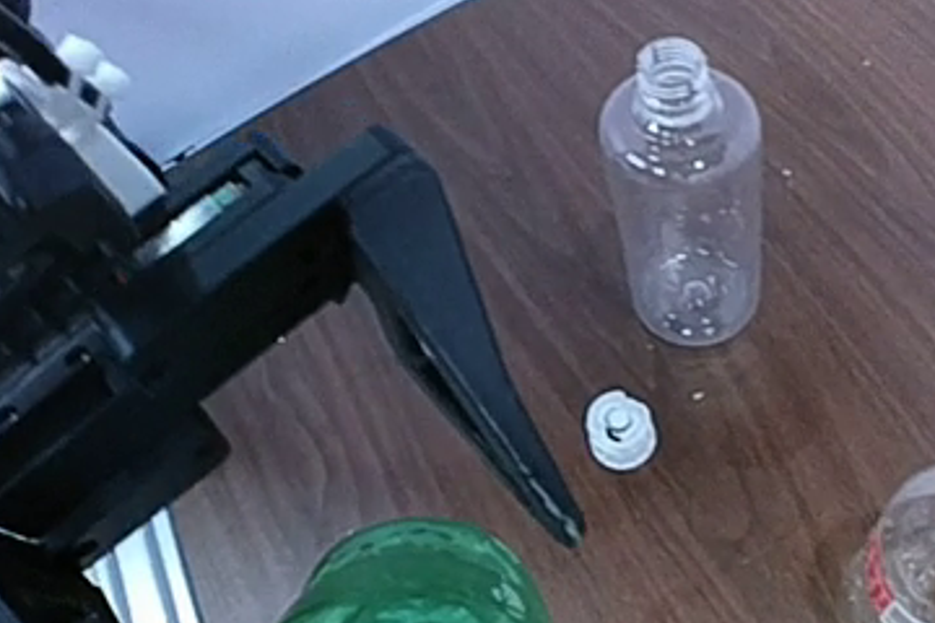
Does the white cap at (619, 421) measure less than 76 millimeters from side to side? True or false?
Answer:
true
Estimate depth: the bottle at (676, 125).
Answer:
318 millimeters
